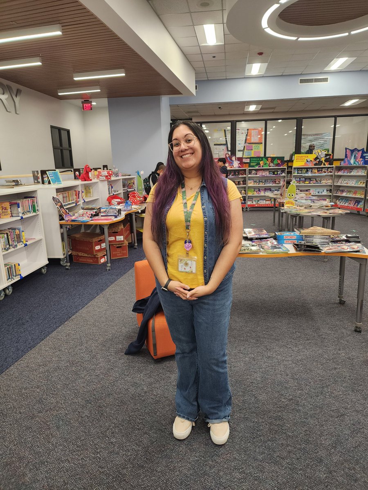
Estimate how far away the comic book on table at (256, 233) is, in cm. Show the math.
Endpoints: (243, 234), (269, 234)
Physical span ~ 26.7 cm
Apparent span = 269 - 243 = 26 px
Focal length ~ 320 px
Depth = focal length * physical span / apparent span = 320 * 26.7 / 26 = 328.6 cm
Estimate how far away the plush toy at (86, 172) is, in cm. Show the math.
Endpoints: (86, 164), (86, 181)
Physical span ~ 33.1 cm
Apparent span = 181 - 164 = 17 px
Depth = focal length * physical span / apparent span = 320 * 33.1 / 17 = 623.1 cm
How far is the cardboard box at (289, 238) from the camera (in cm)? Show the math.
Endpoints: (276, 238), (302, 237)
Physical span ~ 26.0 cm
Apparent span = sqrt((302 - 276)**2 + (238 - 237)**2) = 26 px
Depth = focal length * physical span / apparent span = 320 * 26.0 / 26 = 320.0 cm
